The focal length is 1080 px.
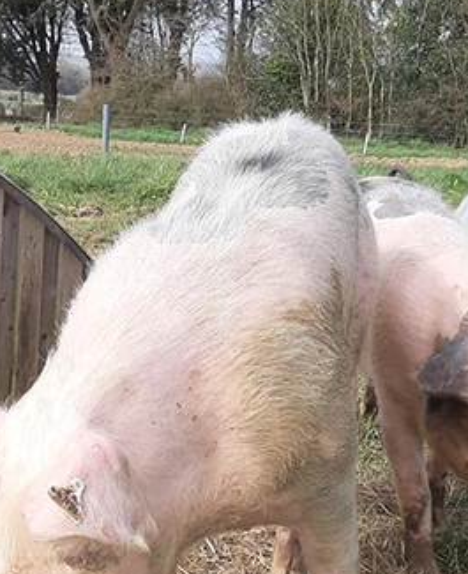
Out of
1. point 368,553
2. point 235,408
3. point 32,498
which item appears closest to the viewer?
point 32,498

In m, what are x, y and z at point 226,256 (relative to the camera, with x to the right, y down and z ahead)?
(-0.02, -0.08, 2.82)

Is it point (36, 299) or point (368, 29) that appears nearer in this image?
point (36, 299)

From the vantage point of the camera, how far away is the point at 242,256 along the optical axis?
9.34 feet

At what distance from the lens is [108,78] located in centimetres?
3771

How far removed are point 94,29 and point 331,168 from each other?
36607 millimetres

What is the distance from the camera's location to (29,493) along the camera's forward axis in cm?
215

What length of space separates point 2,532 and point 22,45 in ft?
134

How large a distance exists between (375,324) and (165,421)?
1762 millimetres

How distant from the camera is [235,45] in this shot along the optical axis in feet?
117

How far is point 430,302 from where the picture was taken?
393 centimetres

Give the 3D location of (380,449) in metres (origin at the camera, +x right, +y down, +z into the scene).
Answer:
(0.72, 0.80, 5.33)

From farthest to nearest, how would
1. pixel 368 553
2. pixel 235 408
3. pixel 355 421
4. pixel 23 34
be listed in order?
pixel 23 34 > pixel 368 553 > pixel 355 421 > pixel 235 408

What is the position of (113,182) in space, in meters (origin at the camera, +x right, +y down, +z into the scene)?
(-1.34, -1.15, 12.10)

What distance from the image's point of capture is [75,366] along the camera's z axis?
96.8 inches

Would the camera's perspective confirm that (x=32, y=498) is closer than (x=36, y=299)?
Yes

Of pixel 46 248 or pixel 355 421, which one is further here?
pixel 46 248

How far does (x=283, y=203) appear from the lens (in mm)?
3125

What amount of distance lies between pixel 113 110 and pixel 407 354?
3008 cm

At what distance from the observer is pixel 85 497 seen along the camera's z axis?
2.03m

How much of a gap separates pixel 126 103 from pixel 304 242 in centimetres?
3163

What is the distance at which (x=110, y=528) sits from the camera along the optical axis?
6.65 ft

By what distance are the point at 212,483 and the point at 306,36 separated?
1217 inches
